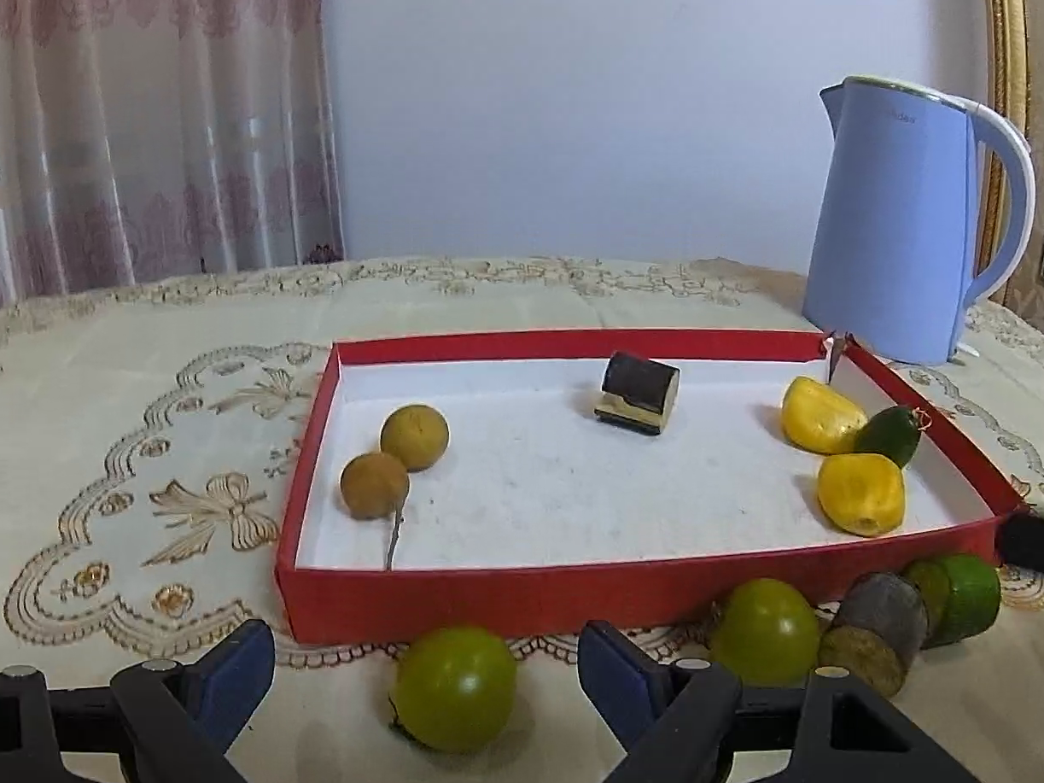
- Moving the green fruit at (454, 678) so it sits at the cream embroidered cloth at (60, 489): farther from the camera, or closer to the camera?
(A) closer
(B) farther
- B
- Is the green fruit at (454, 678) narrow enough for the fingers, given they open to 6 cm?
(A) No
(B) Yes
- B
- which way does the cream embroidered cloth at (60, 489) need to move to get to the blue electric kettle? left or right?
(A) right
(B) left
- A
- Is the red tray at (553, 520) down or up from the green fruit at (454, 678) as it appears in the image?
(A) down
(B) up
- B
